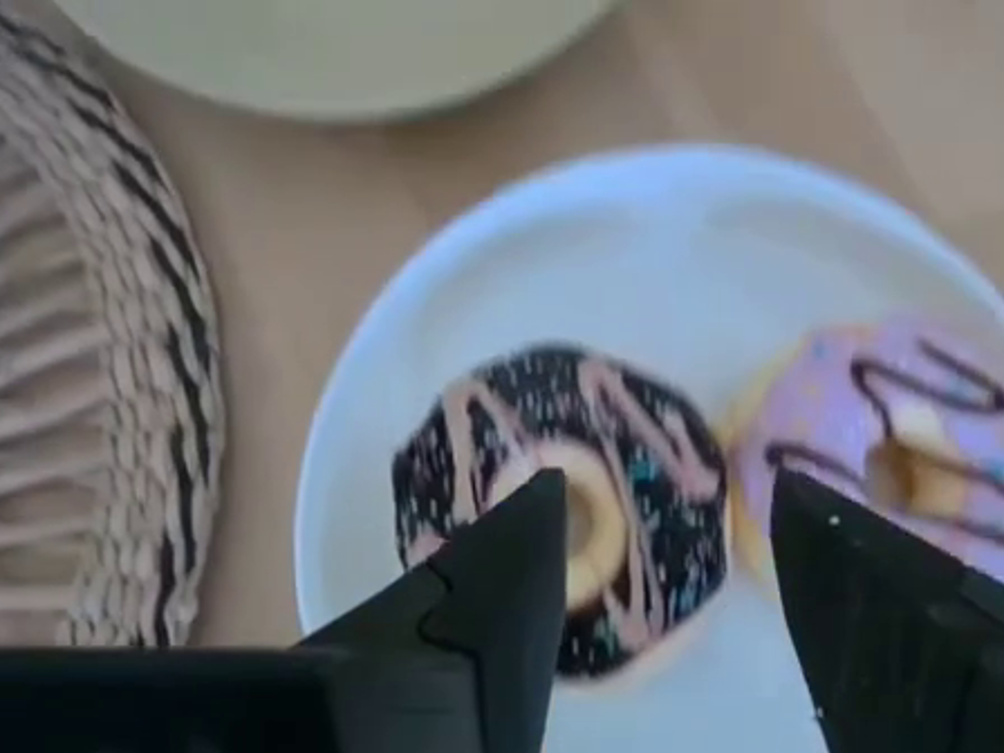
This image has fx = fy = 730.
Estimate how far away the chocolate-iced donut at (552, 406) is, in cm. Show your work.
True span ≈ 7.7 cm
Opposite edges: (437, 405), (710, 597)
Apparent span = √((710 − 437)² + (597 − 405)²) = 334 px
Depth = focal length × true span / apparent span = 730 × 7.7 / 334 = 16.8 cm
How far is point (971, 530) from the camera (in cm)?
17.2
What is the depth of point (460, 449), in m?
0.169
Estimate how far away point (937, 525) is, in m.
0.172
